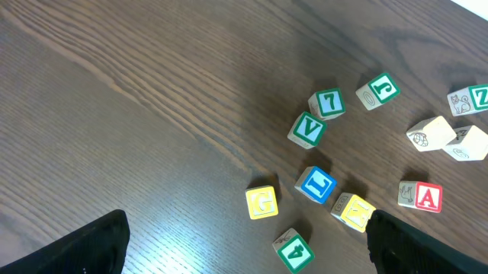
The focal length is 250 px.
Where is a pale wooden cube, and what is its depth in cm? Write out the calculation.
Pixel: (467, 148)
Opposite edges: (465, 126), (465, 160)
Size in the image = 160 - 126 = 34 px
Real size: about 4.1 cm
Depth = focal length * real size / size in the image = 250 * 4.1 / 34 = 30.1 cm
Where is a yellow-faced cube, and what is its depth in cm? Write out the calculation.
Pixel: (260, 195)
Opposite edges: (259, 187), (264, 216)
Size in the image = sqrt((264 - 259)^2 + (216 - 187)^2) = 29 px
Real size: about 3.1 cm
Depth = focal length * real size / size in the image = 250 * 3.1 / 29 = 26.7 cm
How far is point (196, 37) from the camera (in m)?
0.32
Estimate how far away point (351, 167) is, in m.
0.30
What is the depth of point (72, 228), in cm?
27.9
